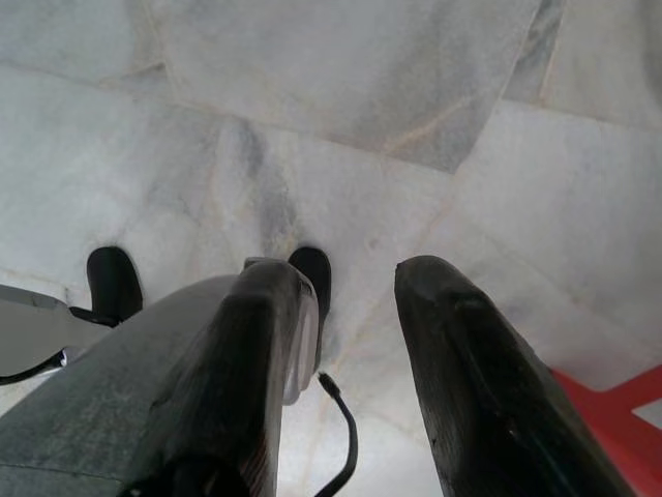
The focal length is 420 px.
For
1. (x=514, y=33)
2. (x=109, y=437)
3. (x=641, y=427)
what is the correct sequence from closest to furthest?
1. (x=109, y=437)
2. (x=641, y=427)
3. (x=514, y=33)

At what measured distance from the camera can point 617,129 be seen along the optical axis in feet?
2.065

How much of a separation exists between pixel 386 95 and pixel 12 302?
1.716 feet

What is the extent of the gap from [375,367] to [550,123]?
1.495ft

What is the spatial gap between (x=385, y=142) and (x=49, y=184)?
1.741 feet

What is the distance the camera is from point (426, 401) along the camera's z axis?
8.1 centimetres

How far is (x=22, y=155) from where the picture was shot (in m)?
0.656

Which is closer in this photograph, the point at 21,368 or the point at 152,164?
the point at 21,368

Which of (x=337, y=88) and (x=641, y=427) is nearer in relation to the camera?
(x=641, y=427)

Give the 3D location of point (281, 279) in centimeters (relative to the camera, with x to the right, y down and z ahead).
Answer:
(-1.0, 0.7, 8.6)

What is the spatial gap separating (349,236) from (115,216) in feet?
1.205

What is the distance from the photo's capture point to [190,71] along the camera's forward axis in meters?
0.636

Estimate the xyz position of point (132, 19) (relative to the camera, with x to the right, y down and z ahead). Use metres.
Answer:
(-0.302, -0.343, 0.636)

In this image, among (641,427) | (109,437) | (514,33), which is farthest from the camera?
(514,33)

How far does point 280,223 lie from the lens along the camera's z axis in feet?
2.103

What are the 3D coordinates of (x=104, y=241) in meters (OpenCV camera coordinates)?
(-0.355, -0.002, 0.655)

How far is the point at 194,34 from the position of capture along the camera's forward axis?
633mm

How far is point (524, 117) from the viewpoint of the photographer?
0.626 m

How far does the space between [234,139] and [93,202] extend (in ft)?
0.803

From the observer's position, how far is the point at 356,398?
2.126 ft

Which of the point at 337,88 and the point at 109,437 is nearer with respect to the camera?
the point at 109,437

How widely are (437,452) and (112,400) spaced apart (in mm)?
90

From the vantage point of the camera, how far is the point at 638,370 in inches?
25.02
